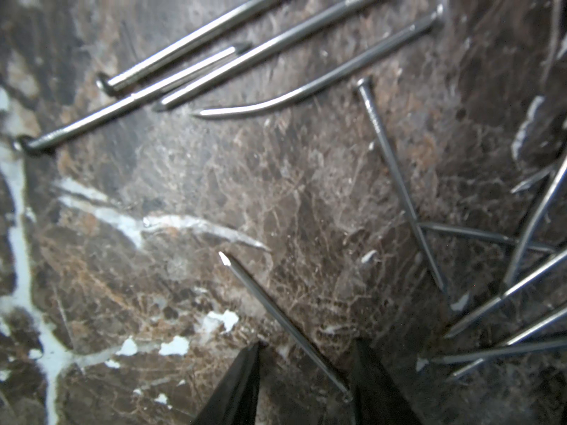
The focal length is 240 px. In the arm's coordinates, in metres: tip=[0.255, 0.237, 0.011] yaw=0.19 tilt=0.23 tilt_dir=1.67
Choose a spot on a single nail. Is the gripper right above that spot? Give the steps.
Single nail: pixel (285, 324)
Going straight down, the gripper lands at: (304, 352)
Error right in the picture ≈ -0.007 m
Error up in the picture ≈ 0.013 m
Picture right, in the arm's axes = (cos(yaw), sin(yaw)) = (cos(0.19), sin(0.19)) = (0.982, 0.189)
Picture up, in the arm's axes = (-sin(yaw), cos(yaw)) = (-0.189, 0.982)
Move = error right · picture right + error up · picture up = -0.007 · (0.982, 0.189) + 0.013 · (-0.189, 0.982) = (-0.009, 0.011) m
New position = tip + move = (0.255, 0.237) + (-0.009, 0.011) = (0.246, 0.248) m
Length of the move = √((-0.009)² + 0.011²) = 0.014 m
Lined up (within 0.02 m)? 0.014 < 0.02, so yes
